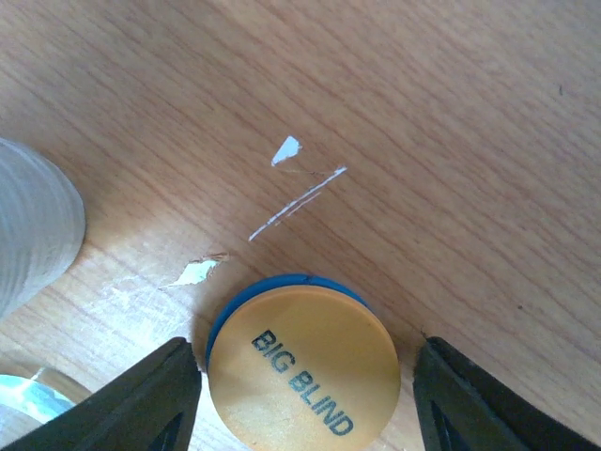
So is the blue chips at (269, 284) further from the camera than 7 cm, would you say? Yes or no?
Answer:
yes
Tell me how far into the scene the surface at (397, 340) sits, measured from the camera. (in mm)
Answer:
~96 mm
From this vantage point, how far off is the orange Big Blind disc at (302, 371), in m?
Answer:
~0.090 m
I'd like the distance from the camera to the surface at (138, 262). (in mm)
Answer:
~96 mm
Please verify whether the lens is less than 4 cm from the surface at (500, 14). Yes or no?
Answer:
no
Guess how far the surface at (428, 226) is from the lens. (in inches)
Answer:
~3.5 in
